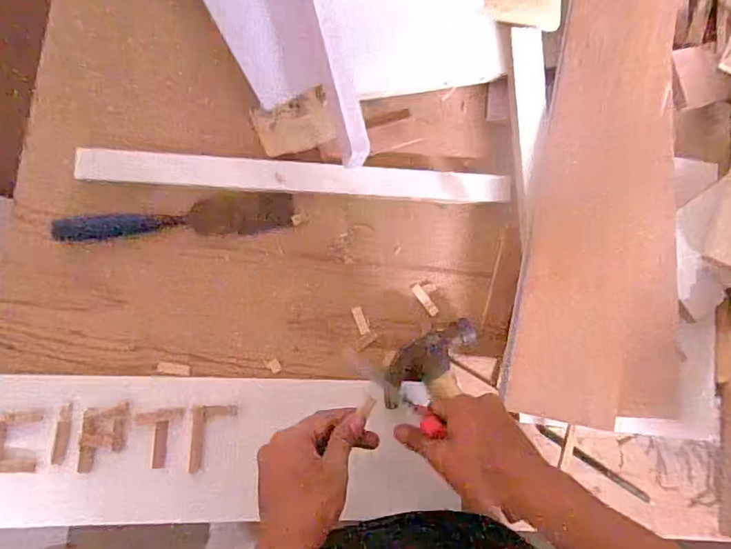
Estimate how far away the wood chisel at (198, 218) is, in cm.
57.5
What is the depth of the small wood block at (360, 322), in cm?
60.7
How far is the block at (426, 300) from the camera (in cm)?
61.5
